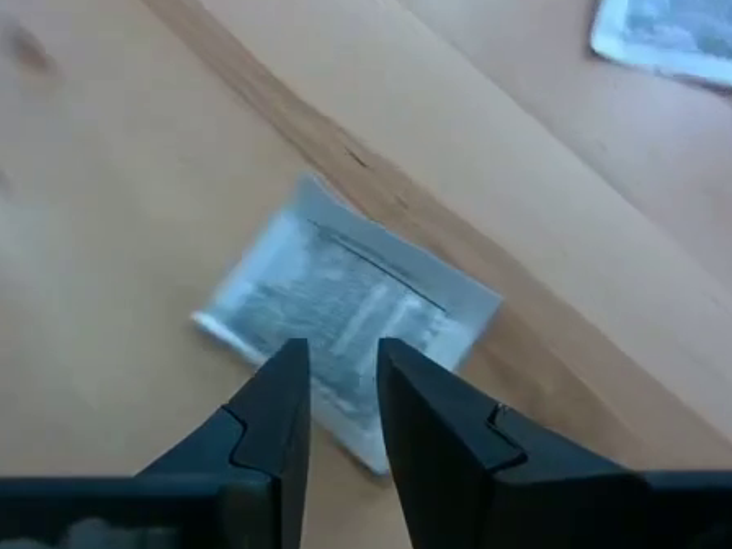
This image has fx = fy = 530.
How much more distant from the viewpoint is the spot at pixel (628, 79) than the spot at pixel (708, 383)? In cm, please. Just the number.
2.4
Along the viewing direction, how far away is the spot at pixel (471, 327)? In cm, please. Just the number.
13.1
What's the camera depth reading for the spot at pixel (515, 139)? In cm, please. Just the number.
14.8
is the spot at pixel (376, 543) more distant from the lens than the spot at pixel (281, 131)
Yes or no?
No
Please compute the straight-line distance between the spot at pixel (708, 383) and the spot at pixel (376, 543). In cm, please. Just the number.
8.5
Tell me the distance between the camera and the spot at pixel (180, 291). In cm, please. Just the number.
12.7
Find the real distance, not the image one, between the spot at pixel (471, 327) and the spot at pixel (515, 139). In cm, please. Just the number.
5.4
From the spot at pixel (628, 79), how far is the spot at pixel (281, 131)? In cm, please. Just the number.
9.8
